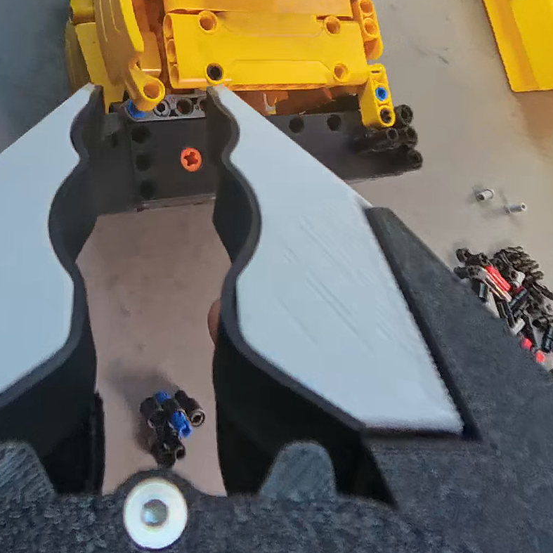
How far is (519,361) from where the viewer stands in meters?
0.08

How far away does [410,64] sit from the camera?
1.116 feet

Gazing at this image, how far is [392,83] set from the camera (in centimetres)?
32.8

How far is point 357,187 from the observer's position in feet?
0.99

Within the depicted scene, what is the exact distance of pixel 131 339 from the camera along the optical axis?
0.23 meters

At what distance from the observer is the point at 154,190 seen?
15.8 cm

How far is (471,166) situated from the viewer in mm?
359

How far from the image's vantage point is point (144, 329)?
229 mm

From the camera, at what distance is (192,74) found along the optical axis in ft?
0.51
